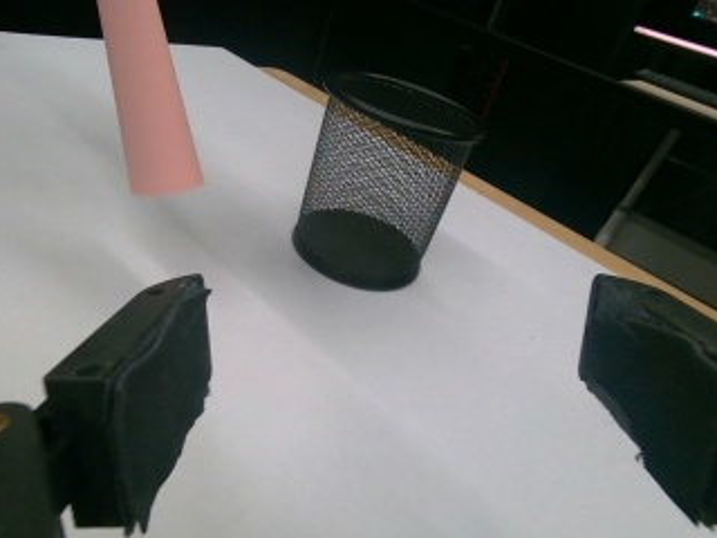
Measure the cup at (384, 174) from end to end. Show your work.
Physical span ≈ 12.8 cm
Edge pixels: (353, 286), (411, 83)
Span in pixels = √((411 − 353)² + (286 − 83)²) = 211 px
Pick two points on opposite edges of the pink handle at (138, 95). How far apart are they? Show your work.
Physical span ≈ 2.5 cm
Edge pixels: (116, 101), (177, 86)
Span in pixels = √((177 − 116)² + (101 − 86)²) = 63 px
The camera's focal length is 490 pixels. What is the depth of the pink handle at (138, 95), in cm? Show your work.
Depth = focal length × physical span / span in pixels = 490 × 2.5 / 63 = 19.4 cm
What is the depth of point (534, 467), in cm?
20.7
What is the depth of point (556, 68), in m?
1.04
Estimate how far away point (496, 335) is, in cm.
28.0
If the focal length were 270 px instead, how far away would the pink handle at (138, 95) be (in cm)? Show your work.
Depth = focal length × physical span / span in pixels = 270 × 2.5 / 63 = 10.7 cm
